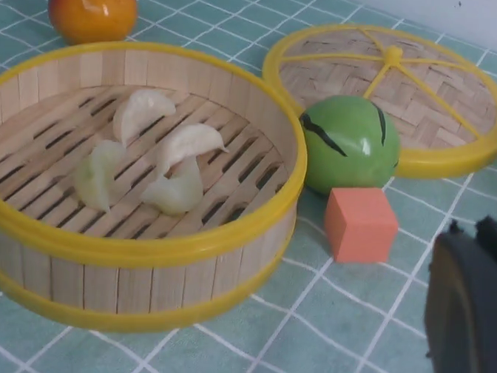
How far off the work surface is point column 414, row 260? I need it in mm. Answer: 0
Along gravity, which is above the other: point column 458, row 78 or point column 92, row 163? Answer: point column 92, row 163
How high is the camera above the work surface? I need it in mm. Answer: 336
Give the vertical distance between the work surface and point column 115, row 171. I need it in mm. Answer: 36
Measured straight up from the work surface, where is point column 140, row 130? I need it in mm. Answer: 40
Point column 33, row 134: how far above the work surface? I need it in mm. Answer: 49
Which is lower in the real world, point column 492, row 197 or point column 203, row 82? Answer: point column 492, row 197
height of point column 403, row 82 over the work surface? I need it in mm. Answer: 23
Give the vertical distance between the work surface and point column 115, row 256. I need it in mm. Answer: 60
